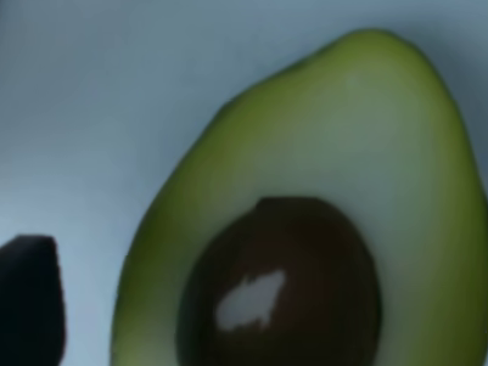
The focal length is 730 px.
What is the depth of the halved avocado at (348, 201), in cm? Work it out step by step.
Real size: about 6.1 cm
Edges: (155, 201), (486, 201)
Apparent size = 486 - 155 = 331 px
Distance = focal length * real size / apparent size = 730 * 6.1 / 331 = 13.5 cm
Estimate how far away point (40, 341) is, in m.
0.110
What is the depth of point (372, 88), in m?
0.134
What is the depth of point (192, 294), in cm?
12.5
